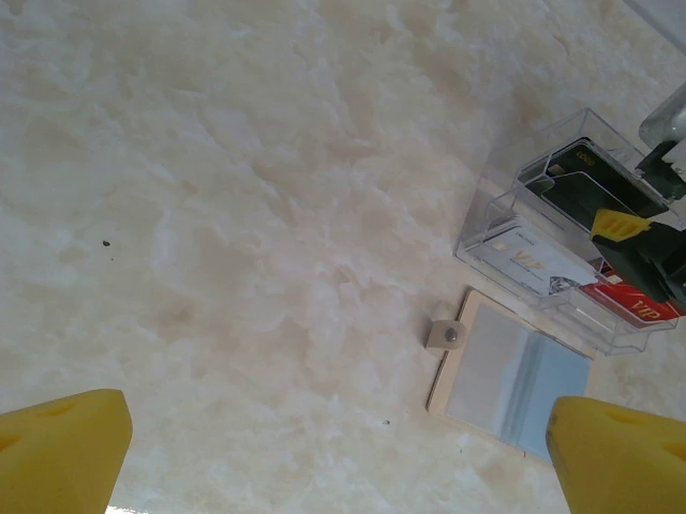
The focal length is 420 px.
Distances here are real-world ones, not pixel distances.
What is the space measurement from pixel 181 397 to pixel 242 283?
0.080 meters

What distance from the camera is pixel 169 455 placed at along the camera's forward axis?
0.817 feet

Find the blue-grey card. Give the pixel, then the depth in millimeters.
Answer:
(525, 387), 346 millimeters

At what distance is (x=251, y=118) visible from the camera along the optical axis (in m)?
0.298

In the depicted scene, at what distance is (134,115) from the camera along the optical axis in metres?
0.269

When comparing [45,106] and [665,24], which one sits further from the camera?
[665,24]

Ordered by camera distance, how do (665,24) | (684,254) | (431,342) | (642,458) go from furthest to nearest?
(665,24) → (431,342) → (684,254) → (642,458)

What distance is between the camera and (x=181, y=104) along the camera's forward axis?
281 mm

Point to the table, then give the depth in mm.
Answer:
[215,214], 280 mm

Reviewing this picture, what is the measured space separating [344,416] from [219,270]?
0.132 metres

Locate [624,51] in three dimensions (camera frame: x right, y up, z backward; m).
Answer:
(0.327, 0.237, -0.472)

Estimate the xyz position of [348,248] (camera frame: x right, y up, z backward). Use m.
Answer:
(0.010, 0.009, -0.312)

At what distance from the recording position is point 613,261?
0.863ft

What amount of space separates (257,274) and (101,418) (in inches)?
7.94

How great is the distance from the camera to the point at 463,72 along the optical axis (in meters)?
0.378

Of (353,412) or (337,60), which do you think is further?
(337,60)

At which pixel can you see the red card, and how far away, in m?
(638, 306), 0.358 m

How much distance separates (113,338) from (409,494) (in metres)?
0.229

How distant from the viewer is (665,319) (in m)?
0.363

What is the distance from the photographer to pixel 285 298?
0.289 m
